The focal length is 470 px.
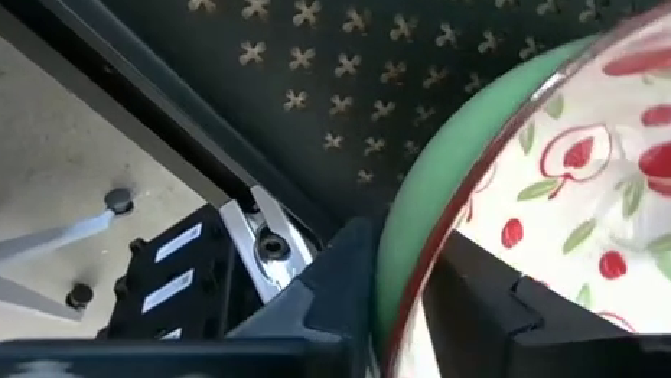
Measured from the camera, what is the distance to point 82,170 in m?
1.110

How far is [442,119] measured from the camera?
0.402ft

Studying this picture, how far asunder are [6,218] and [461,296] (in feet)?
4.473

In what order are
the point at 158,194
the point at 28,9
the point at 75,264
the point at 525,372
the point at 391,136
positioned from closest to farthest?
the point at 525,372, the point at 28,9, the point at 391,136, the point at 158,194, the point at 75,264

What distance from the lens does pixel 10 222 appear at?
1179 millimetres

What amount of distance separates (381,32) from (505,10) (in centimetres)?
3.0

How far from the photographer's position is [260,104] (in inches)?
4.62

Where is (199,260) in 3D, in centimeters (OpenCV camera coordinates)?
(-8.9, 4.6, 31.7)

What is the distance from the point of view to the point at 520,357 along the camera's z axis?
5.9 centimetres

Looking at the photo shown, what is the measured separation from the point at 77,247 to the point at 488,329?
1.372m

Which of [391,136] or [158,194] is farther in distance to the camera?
[158,194]

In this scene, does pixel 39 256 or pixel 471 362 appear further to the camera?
pixel 39 256

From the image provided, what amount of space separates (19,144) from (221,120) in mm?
1148

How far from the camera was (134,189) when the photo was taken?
1.153 metres

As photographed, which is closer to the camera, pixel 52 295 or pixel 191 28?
pixel 191 28

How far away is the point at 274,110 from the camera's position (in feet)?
0.389

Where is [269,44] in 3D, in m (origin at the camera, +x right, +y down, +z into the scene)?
(-0.015, -0.034, 0.108)

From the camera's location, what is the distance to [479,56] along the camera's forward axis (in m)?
0.113

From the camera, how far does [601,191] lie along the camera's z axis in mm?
123

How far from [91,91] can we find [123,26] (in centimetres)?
1.9

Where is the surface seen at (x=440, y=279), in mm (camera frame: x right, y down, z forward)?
(20, 17, 87)

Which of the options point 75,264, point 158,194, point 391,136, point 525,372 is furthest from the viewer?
point 75,264
